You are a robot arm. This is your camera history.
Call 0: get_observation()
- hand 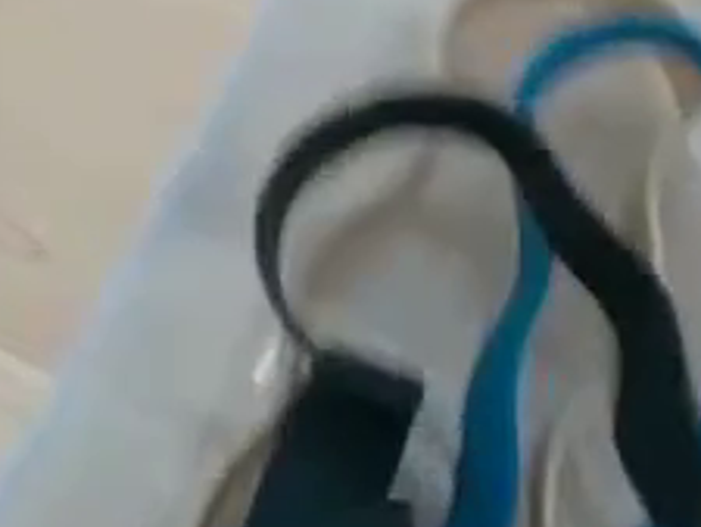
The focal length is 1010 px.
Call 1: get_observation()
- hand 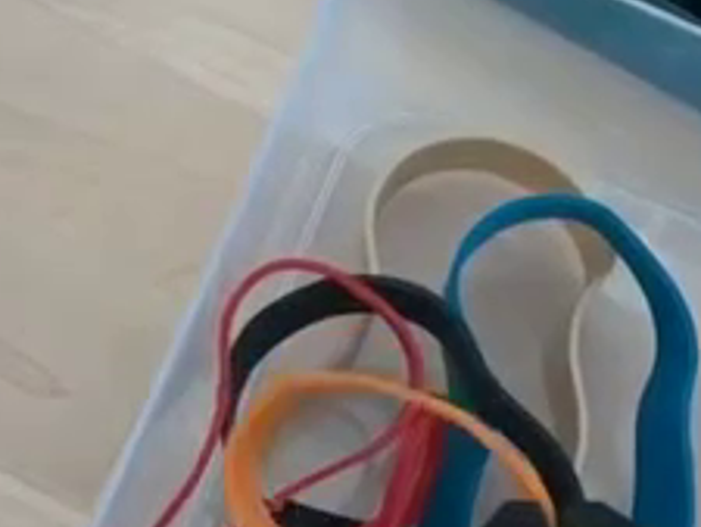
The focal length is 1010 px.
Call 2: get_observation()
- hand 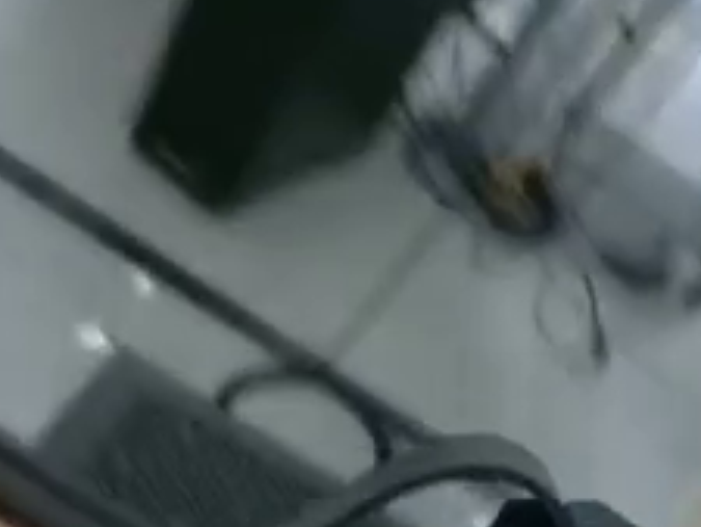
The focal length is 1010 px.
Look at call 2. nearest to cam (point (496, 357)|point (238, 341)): point (238, 341)
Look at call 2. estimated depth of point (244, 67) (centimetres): 178.5
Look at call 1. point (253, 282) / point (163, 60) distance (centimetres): 5.9
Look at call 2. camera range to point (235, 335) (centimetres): 172.8
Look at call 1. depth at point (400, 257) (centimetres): 22.0
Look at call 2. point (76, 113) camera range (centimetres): 195.2
